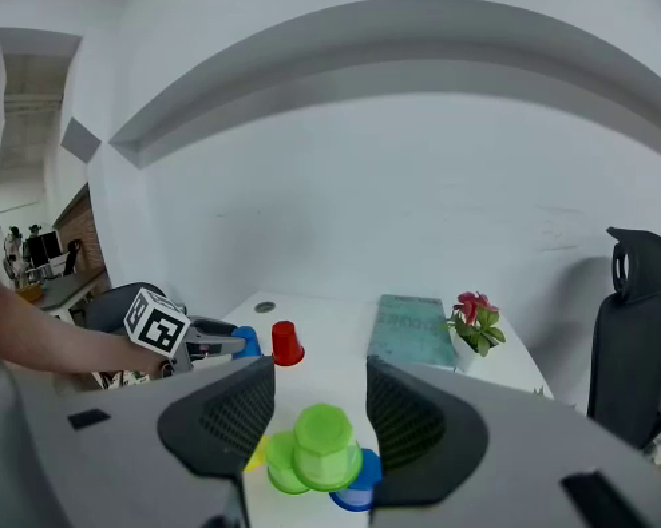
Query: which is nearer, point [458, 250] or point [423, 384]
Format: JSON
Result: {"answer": "point [423, 384]"}
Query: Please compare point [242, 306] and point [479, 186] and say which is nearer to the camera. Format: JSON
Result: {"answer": "point [479, 186]"}
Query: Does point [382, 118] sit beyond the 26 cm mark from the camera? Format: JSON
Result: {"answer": true}
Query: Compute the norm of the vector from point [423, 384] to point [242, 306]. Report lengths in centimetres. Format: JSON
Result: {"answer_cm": 64.3}
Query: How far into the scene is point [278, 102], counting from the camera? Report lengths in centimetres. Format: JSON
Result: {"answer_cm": 47.0}
